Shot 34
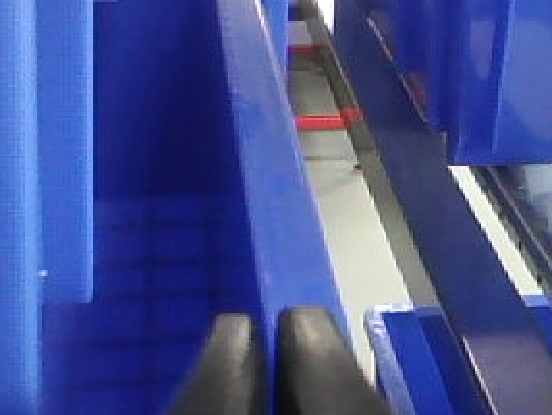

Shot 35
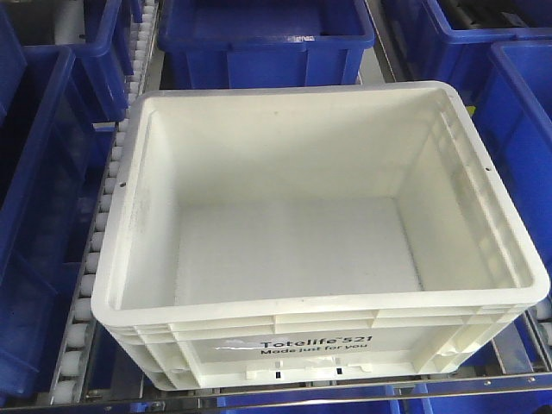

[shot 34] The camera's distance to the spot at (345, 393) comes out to 10 cm.
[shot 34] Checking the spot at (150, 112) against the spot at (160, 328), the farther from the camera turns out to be the spot at (150, 112).
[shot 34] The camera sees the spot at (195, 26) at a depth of 52 cm.
